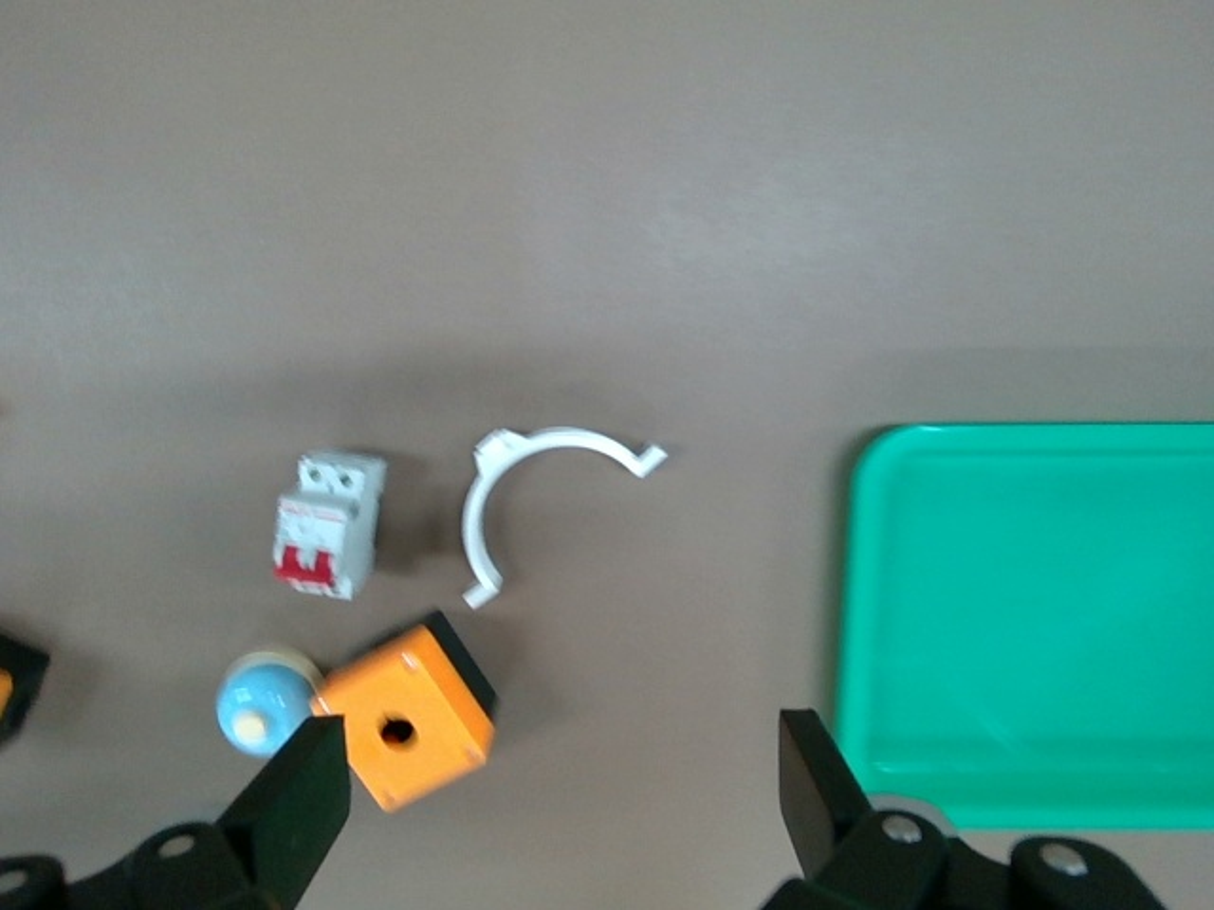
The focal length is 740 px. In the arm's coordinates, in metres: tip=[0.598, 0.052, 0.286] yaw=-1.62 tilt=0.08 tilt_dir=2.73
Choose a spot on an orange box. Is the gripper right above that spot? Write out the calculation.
Orange box: pixel (414, 702)
Spot straight below the gripper: (602, 464)
Offset right in the image: about -0.107 m
Offset up in the image: about -0.123 m
Image right, in the arm's axes = (cos(yaw), sin(yaw)) = (cos(-1.62), sin(-1.62)) = (-0.049, -0.999)
Image up, in the arm's axes = (-sin(yaw), cos(yaw)) = (0.999, -0.049)
Move = offset right * image right + offset up * image up = -0.107 * (-0.049, -0.999) + (-0.123) * (0.999, -0.049) = (-0.118, 0.113) m
Target = tip + move = (0.598, 0.052) + (-0.118, 0.113) = (0.480, 0.165) m
Distance to move = sqrt((-0.118)^2 + 0.113^2) = 0.163 m
Lined up (within 0.02 m)? 0.163 >= 0.02, so no
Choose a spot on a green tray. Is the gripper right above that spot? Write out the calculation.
Green tray: pixel (1027, 668)
Spot straight below the gripper: (602, 464)
Offset right in the image: about 0.273 m
Offset up in the image: about -0.139 m
Image right, in the arm's axes = (cos(yaw), sin(yaw)) = (cos(-1.62), sin(-1.62)) = (-0.049, -0.999)
Image up, in the arm's axes = (-sin(yaw), cos(yaw)) = (0.999, -0.049)
Move = offset right * image right + offset up * image up = 0.273 * (-0.049, -0.999) + (-0.139) * (0.999, -0.049) = (-0.152, -0.266) m
Target = tip + move = (0.598, 0.052) + (-0.152, -0.266) = (0.446, -0.214) m
Distance to move = sqrt((-0.152)^2 + (-0.266)^2) = 0.306 m
Lined up (within 0.02 m)? 0.306 >= 0.02, so no
